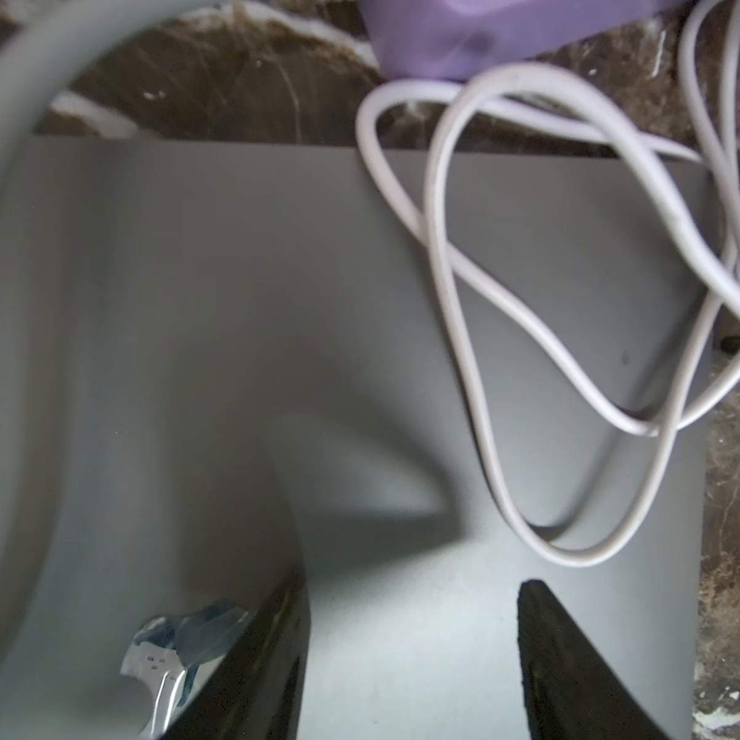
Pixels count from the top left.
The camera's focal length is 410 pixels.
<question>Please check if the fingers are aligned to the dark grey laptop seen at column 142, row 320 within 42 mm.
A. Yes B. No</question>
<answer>B.</answer>
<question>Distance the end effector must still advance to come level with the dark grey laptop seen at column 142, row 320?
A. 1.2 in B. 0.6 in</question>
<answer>B.</answer>
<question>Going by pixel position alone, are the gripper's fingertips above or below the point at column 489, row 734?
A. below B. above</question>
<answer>B.</answer>
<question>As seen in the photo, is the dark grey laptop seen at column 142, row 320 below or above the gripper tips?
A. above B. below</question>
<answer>A.</answer>
